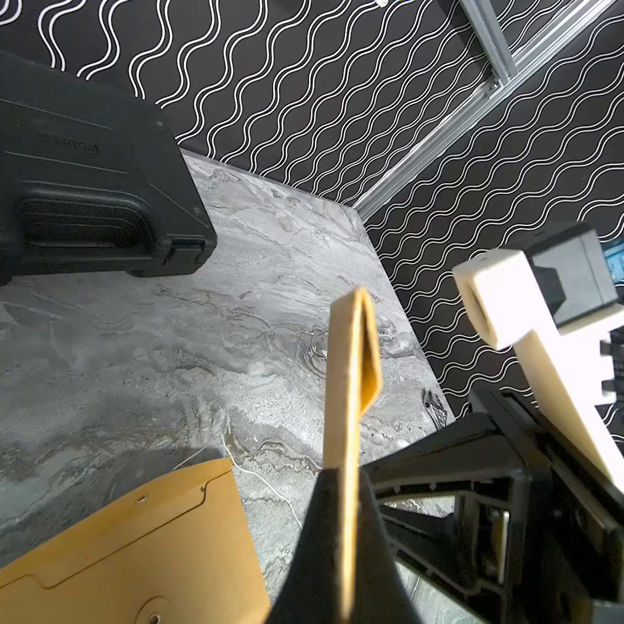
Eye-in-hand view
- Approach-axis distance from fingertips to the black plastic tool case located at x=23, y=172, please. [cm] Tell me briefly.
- 19.4 centimetres more.
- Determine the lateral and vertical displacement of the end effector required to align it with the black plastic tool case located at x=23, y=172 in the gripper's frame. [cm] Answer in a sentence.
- You'd move 22.9 centimetres to the left and 4.9 centimetres up.
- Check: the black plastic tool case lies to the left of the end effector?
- yes
